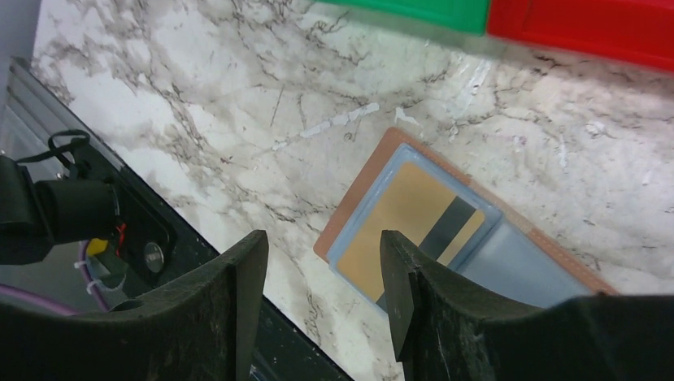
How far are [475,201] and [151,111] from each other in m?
0.307

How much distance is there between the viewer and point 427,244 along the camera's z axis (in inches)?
7.91

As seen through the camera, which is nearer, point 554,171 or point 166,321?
point 166,321

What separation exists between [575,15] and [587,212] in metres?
0.093

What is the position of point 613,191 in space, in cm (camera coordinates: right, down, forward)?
(13.3, 0.0, 16.7)

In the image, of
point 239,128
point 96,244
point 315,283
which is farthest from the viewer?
point 96,244

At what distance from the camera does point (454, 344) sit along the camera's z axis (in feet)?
0.197

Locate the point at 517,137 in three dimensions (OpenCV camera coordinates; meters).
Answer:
(0.096, -0.028, 0.186)

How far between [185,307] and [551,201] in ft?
0.590

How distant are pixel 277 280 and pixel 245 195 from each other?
7.3cm

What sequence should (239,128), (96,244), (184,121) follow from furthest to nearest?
(96,244) → (184,121) → (239,128)

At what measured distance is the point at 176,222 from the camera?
1.099 feet

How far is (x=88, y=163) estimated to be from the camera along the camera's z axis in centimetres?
39.2

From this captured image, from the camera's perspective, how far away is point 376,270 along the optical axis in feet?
0.716

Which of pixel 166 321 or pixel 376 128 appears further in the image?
pixel 376 128

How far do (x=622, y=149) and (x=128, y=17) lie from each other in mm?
417

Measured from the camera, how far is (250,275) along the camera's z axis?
0.116 m

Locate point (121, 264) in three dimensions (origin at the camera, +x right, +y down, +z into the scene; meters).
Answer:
(-0.234, 0.080, 0.381)

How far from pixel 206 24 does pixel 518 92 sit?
0.813 ft

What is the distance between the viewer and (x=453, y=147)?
20.3cm

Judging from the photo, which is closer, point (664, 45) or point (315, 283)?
point (664, 45)

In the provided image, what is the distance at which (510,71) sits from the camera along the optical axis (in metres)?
0.185

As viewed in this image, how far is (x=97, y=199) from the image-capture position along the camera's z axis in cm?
34.3
